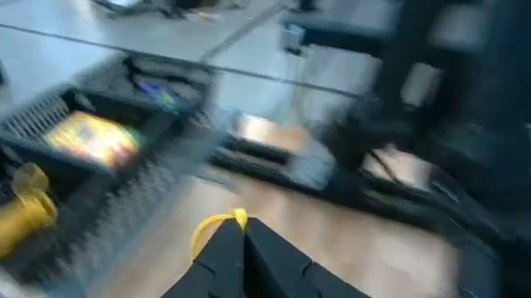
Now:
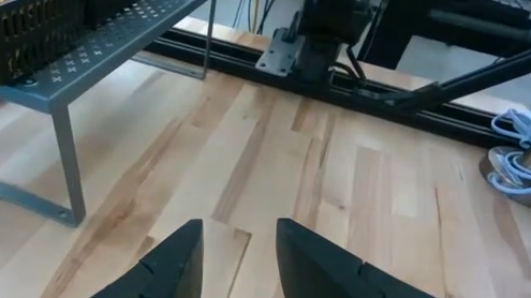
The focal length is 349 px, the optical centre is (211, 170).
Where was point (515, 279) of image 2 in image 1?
out of view
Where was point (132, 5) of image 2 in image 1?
[155, 156]
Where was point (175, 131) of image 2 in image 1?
hidden
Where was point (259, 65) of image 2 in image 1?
[286, 172]
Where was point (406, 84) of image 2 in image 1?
hidden
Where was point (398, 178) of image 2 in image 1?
out of view
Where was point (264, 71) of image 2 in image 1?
[291, 177]
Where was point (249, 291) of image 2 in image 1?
out of view
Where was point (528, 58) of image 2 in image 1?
out of view
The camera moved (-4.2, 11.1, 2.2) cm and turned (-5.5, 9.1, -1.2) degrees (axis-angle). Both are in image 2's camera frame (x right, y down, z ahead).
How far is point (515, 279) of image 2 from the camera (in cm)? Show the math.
In image 1: out of view, so can't triangulate
Depth ≈ 32.2 cm
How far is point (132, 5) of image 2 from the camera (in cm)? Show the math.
In image 1: (155, 156)
Lens distortion: small
Without the rotation = (155, 156) rotated by (5.5, -9.1, 1.2) degrees = (96, 119)
Disparity in y = 119 − 5 = 114 px
Pixels from centre = 119 − 170 = -51 px
Depth = (focal length × move down − pixels from centre × move ahead) / disparity = (349 × 11.1 − (-51) × 2.2) / 114 = (3873.9 − (-112.2)) / 114 = 3986.1 / 114 = 35.0 cm
